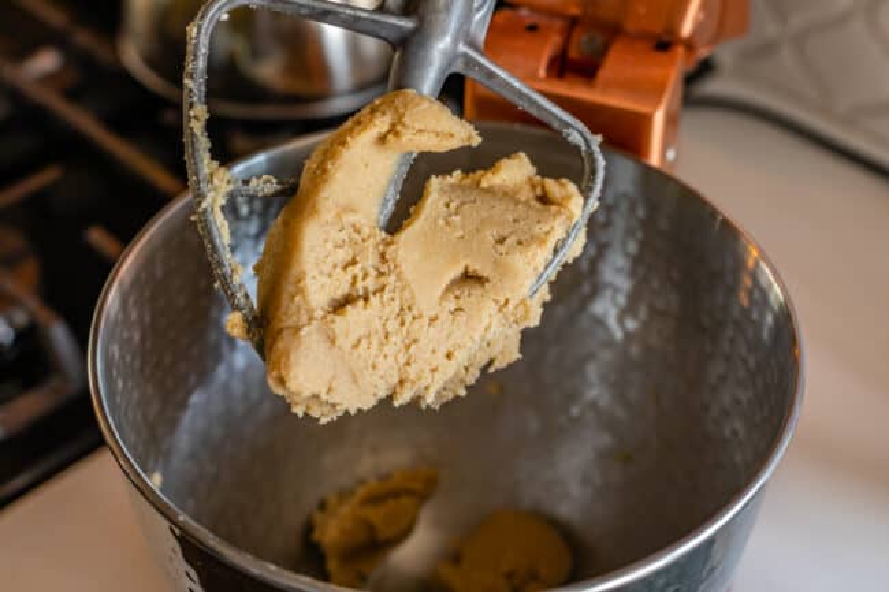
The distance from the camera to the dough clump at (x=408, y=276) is 41.1cm.
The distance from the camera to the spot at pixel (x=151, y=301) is 46.2cm.
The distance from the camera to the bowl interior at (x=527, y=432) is 53.8cm.
